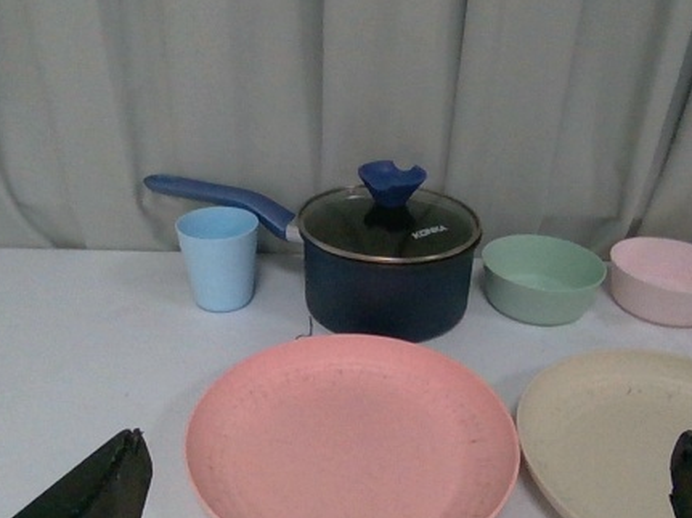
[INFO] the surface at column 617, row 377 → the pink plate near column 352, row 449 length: 0.227 m.
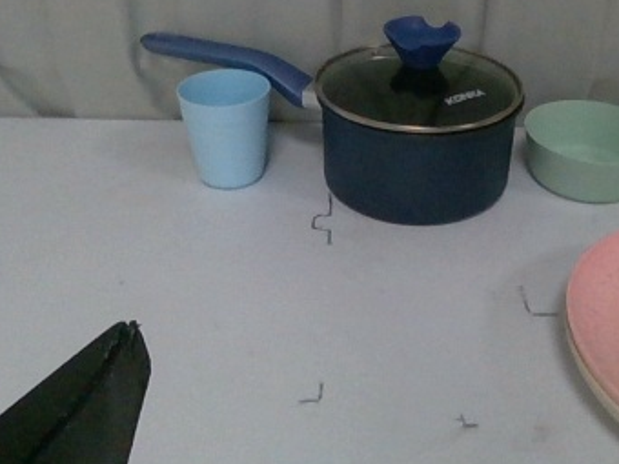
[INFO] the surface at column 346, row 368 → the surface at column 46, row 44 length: 0.432 m.
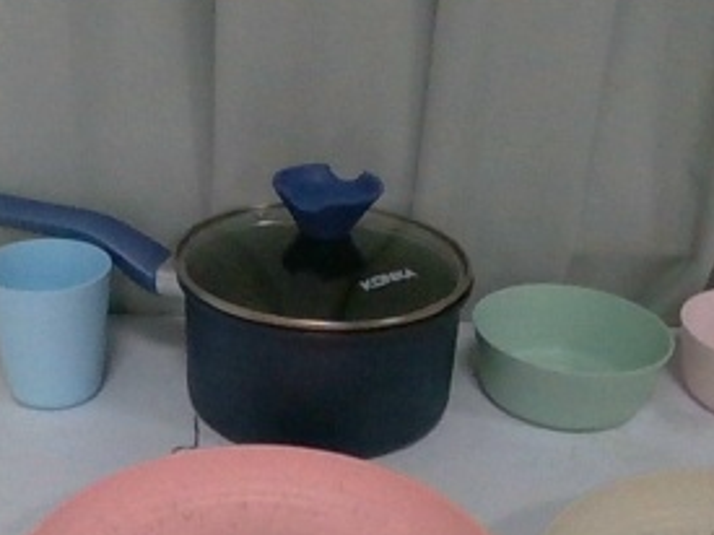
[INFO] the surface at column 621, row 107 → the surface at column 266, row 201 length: 0.224 m.
